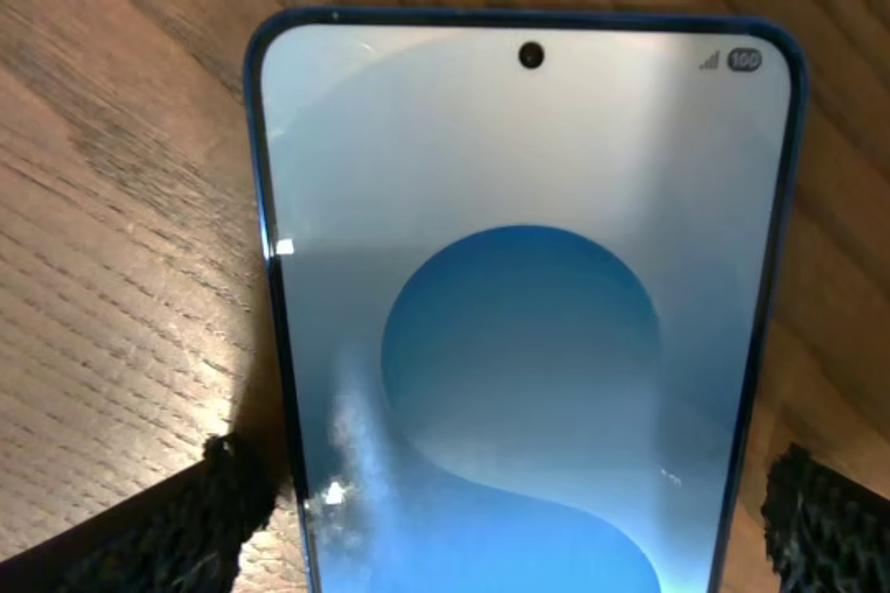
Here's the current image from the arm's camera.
Question: Estimate the distance between the fingertips and the phone at column 524, row 297. Answer in inches.
Answer: Around 1.5 inches.

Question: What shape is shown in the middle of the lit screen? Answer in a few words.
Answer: A blue rounded, curving shape

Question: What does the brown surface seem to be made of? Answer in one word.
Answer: Wood

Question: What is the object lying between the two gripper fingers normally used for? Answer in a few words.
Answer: Making calls and using apps

